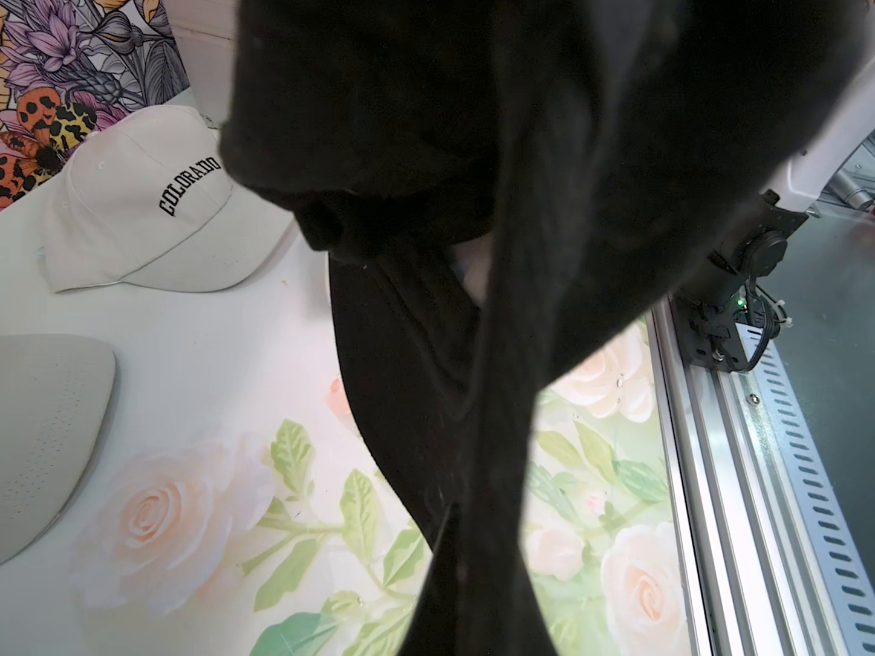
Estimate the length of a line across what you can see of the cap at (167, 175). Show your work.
Physical size ≈ 19.1 cm
Opposite edges: (167, 105), (167, 289)
Apparent size = 289 - 105 = 184 px
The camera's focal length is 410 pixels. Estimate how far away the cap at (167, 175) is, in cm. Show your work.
Depth = focal length * physical size / apparent size = 410 * 19.1 / 184 = 42.6 cm
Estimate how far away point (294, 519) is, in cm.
29.2
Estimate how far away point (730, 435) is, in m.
0.39
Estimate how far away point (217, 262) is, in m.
0.41
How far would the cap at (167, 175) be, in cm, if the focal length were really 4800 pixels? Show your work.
Depth = focal length * physical size / apparent size = 4800 * 19.1 / 184 = 498.3 cm
